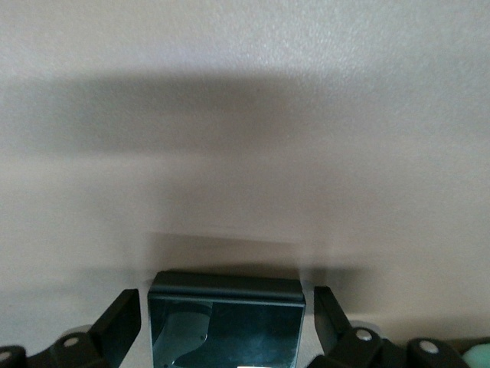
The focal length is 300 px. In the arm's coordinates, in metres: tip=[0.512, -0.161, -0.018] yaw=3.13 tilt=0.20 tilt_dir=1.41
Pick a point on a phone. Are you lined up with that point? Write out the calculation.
Phone: pixel (226, 323)
Where the gripper would land: (227, 293)
Offset right in the image: about 0.002 m
Offset up in the image: about 0.005 m (as if seen from straight overhead; perspective puts the point's pixel below the landing spot)
Image right, in the arm's axes = (cos(yaw), sin(yaw)) = (cos(3.13), sin(3.13)) = (-1.000, 0.012)
Image up, in the arm's axes = (-sin(yaw), cos(yaw)) = (-0.012, -1.000)
Move = offset right * image right + offset up * image up = 0.002 * (-1.000, 0.012) + 0.005 * (-0.012, -1.000) = (-0.002, -0.005) m
Goal = tip + move = (0.512, -0.161) + (-0.002, -0.005) = (0.510, -0.166) m
Distance to move = sqrt((-0.002)^2 + (-0.005)^2) = 0.005 m
Lined up (within 0.02 m)? 0.005 < 0.02, so yes
